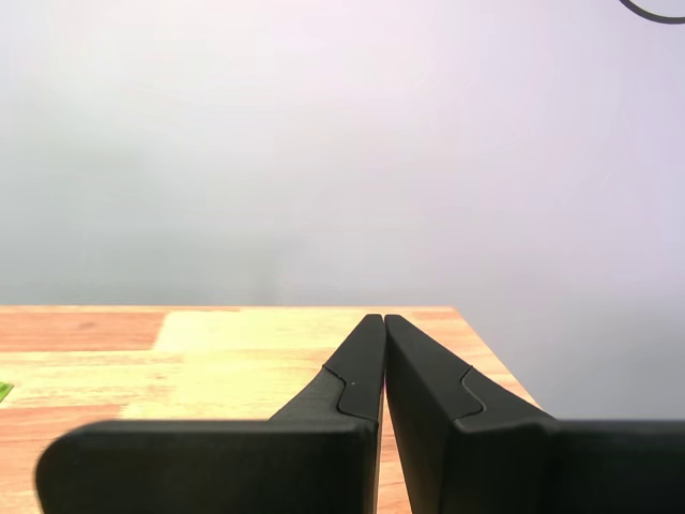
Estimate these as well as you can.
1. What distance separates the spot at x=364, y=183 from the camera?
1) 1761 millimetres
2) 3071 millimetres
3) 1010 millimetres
3
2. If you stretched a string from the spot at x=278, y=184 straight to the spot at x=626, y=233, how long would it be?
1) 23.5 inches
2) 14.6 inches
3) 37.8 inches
3
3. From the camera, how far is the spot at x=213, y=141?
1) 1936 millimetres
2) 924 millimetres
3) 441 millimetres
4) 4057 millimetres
2
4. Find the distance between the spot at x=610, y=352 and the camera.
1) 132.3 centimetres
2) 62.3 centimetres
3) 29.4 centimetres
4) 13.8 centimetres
1
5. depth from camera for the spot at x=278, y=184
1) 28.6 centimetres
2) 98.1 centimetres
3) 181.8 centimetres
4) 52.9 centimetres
2
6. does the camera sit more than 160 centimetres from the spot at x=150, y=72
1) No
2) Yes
1
